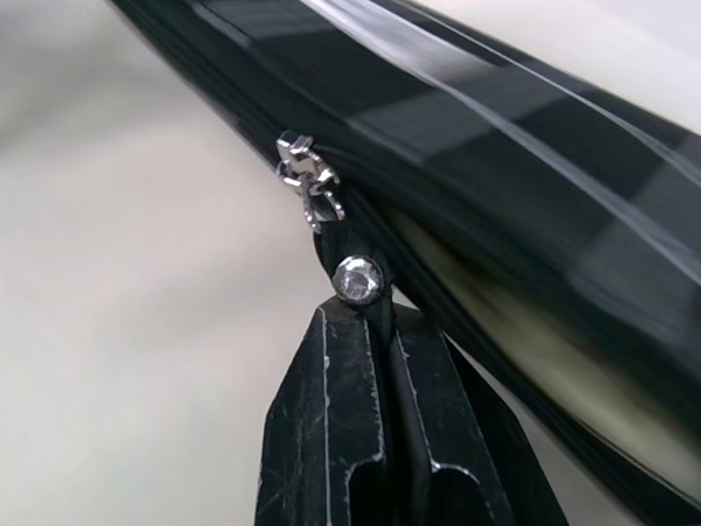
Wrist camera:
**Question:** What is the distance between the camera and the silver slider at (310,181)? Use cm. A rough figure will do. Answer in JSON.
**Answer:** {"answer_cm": 9}

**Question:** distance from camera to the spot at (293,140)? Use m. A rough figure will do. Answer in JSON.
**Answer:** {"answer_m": 0.10}

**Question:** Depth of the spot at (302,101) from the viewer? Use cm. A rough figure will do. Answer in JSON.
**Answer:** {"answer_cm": 10}

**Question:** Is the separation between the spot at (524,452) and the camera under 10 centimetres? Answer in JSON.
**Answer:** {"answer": true}

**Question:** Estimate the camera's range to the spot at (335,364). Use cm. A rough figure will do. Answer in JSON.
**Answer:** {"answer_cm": 7}

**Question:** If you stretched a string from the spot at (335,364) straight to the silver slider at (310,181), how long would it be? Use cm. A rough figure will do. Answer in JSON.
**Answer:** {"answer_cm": 4}

